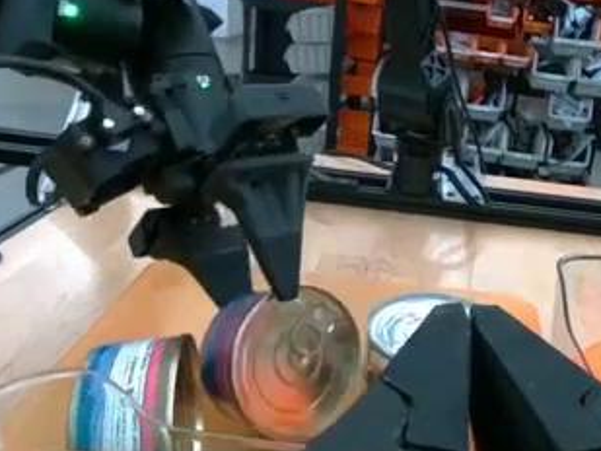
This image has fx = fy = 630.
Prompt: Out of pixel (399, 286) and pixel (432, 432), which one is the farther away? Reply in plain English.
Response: I'd go with pixel (399, 286).

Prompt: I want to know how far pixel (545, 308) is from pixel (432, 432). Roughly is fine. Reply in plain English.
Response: Estimated: 52 centimetres.

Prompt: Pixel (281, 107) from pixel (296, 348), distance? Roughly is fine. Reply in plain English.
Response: Estimated: 13 centimetres.

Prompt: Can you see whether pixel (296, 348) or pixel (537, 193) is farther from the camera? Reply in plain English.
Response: I'd go with pixel (537, 193).

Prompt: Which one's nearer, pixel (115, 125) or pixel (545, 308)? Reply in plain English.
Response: Looks like pixel (115, 125).

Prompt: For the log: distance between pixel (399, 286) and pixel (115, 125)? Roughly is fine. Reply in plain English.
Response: Around 32 centimetres.

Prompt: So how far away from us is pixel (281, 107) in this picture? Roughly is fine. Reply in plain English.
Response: It's 32 centimetres away.

